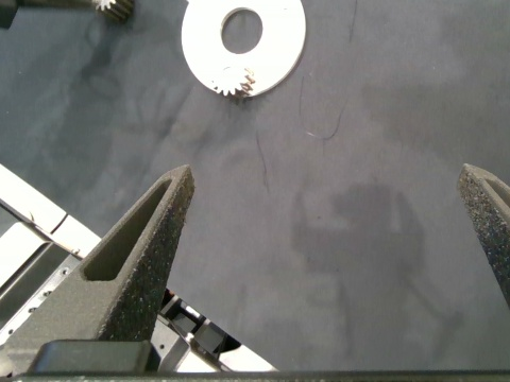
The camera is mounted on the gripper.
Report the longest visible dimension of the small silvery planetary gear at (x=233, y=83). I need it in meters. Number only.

0.043

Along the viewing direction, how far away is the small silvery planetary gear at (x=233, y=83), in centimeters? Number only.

35.5

